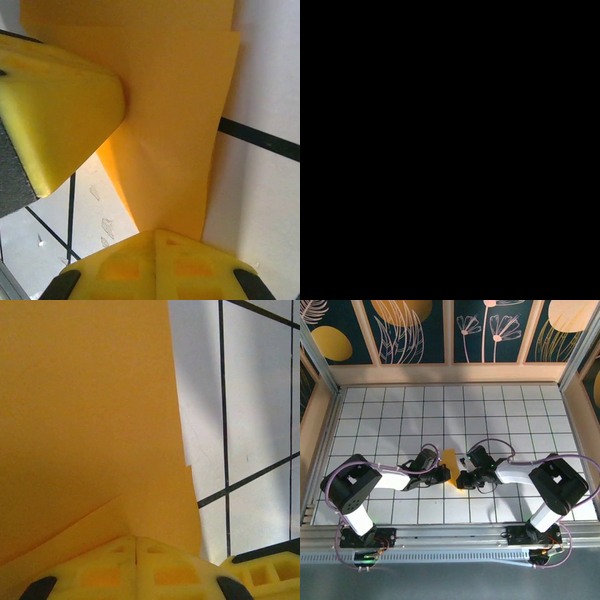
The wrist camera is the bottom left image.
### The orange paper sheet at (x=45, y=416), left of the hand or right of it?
left

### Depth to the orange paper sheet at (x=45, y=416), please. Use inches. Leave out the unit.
2.8

